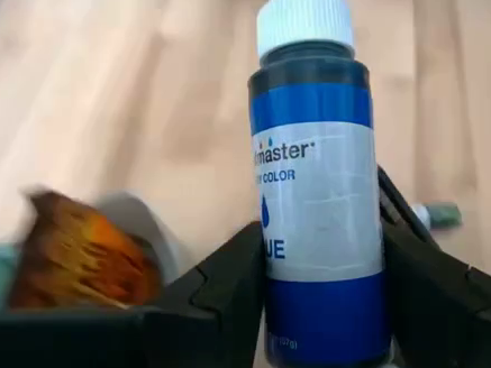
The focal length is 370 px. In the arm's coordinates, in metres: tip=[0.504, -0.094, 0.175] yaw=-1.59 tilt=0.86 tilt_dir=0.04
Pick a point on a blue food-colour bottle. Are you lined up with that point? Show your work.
Blue food-colour bottle: pixel (327, 339)
Spot straight below the gripper: (323, 241)
Error right in the picture ≈ 0.000 m
Error up in the picture ≈ -0.028 m
Picture right, in the arm's axes = (cos(yaw), sin(yaw)) = (cos(-1.59), sin(-1.59)) = (-0.019, -1.000)
Picture up, in the arm's axes = (-sin(yaw), cos(yaw)) = (1.000, -0.019)
Move = error right × picture right + error up × picture up = 0.000 × (-0.019, -1.000) + (-0.028) × (1.000, -0.019) = (-0.028, 0.001) m
New position = tip + move = (0.504, -0.094) + (-0.028, 0.001) = (0.476, -0.093) m
Length of the move = √((-0.028)² + 0.001²) = 0.028 m
Lined up (within 0.02 m)? 0.028 ≥ 0.02, so no
